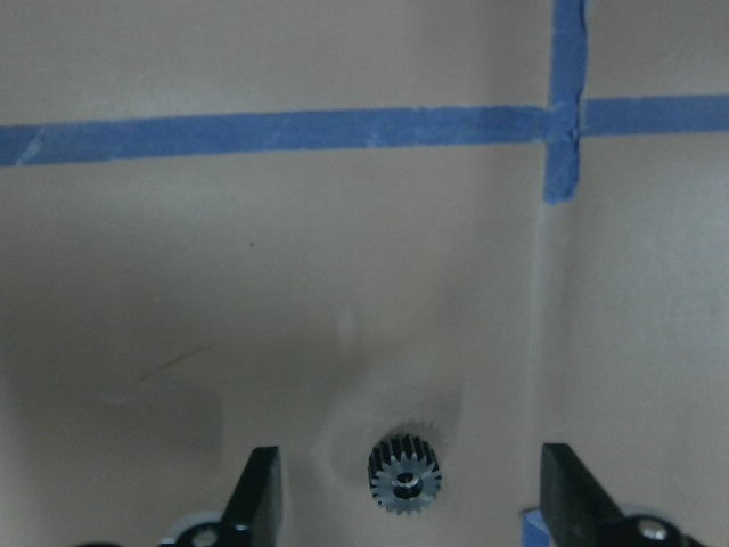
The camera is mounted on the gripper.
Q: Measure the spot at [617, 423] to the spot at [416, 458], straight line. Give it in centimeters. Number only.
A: 6.7
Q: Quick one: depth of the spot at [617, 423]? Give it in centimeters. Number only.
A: 17.0
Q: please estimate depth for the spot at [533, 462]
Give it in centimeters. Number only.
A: 17.1
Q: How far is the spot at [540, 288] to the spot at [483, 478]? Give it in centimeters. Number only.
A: 6.5
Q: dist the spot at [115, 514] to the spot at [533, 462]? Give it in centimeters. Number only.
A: 13.4
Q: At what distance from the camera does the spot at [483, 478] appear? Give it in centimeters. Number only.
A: 17.2
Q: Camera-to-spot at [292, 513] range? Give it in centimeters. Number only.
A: 17.0
